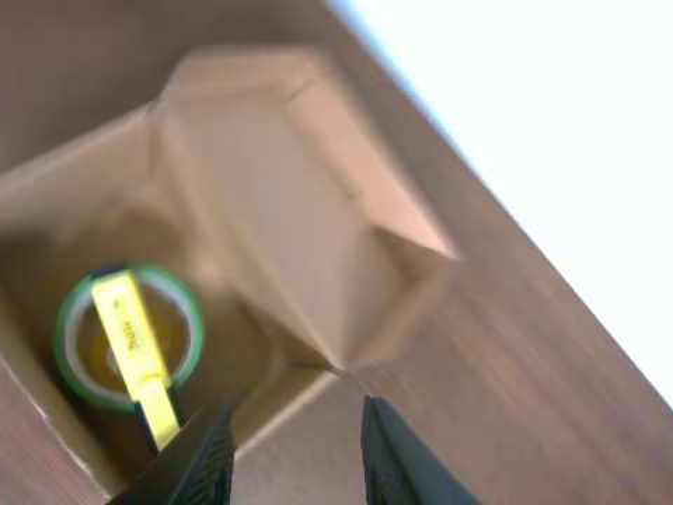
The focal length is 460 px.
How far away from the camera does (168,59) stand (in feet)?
1.230

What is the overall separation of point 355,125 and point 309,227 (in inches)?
3.60

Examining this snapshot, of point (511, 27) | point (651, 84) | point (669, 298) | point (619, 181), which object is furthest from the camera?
point (669, 298)

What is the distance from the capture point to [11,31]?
32.8 cm

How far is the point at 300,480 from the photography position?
0.350 m

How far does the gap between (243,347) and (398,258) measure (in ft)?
0.467

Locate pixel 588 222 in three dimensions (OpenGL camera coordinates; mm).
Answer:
(232, 28, -439)

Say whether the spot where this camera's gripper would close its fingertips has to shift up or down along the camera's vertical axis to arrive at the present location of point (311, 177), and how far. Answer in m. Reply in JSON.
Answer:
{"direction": "up", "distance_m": 0.091}

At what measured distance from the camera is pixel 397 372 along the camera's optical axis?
400mm

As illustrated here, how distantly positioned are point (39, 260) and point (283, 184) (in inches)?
7.22

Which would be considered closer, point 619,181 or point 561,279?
point 619,181

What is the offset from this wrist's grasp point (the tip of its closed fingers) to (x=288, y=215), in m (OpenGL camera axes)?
(-0.026, 0.060, -0.222)

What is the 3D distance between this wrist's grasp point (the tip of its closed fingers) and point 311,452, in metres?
0.291

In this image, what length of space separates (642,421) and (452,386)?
0.238 metres

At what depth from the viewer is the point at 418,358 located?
1.349 ft

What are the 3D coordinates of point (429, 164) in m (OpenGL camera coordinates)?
(0.091, 0.087, -0.459)

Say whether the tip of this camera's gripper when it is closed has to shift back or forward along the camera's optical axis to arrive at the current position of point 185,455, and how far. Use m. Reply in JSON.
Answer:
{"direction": "back", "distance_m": 0.029}

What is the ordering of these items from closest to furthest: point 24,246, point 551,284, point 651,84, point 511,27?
point 24,246
point 651,84
point 511,27
point 551,284

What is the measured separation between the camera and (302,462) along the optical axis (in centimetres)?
35.3

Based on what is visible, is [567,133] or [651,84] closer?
[651,84]

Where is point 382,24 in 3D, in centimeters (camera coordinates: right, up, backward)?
(4.3, 22.0, -44.2)

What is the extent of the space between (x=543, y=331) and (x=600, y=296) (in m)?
0.075

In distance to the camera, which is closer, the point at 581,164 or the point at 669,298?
the point at 581,164

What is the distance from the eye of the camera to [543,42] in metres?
0.358

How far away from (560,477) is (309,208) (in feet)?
1.164

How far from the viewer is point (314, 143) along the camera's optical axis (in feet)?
1.183

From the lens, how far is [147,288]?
0.321 meters
